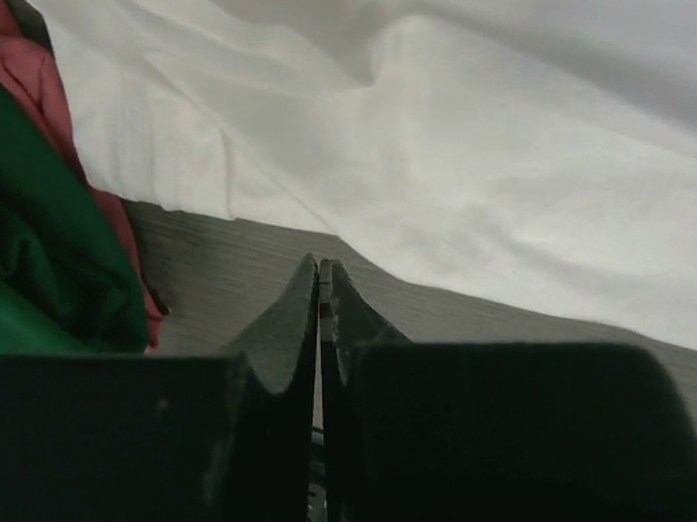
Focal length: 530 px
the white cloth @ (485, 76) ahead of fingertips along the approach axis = 2.4 inches
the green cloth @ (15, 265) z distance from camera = 8.3 inches
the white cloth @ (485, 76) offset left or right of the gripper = right 2.1 inches
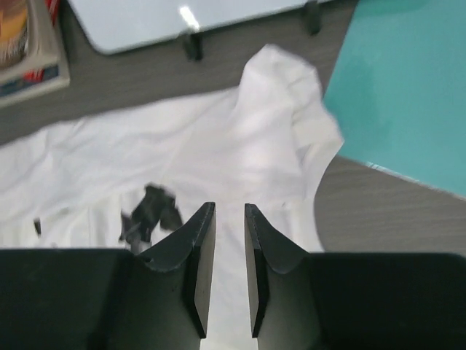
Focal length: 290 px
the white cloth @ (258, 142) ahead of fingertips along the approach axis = 6.7 inches
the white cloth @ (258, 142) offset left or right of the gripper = right 1.2 inches
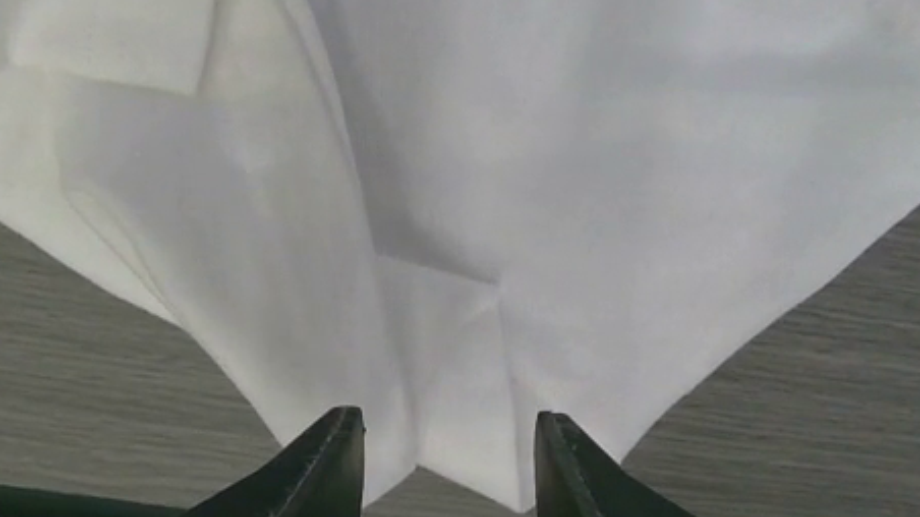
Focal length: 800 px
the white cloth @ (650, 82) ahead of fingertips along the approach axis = 2.9 inches
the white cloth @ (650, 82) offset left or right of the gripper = right 1.7 inches
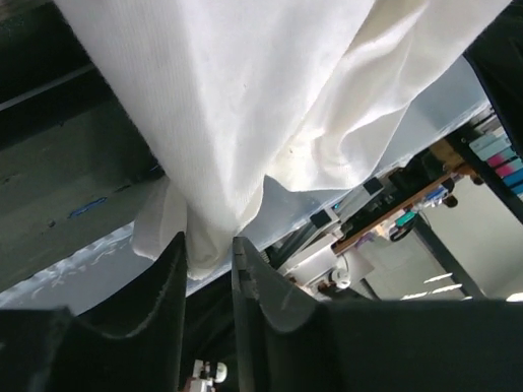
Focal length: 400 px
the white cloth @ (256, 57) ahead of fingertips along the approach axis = 0.3 inches
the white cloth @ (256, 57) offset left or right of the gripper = right 0.5 inches
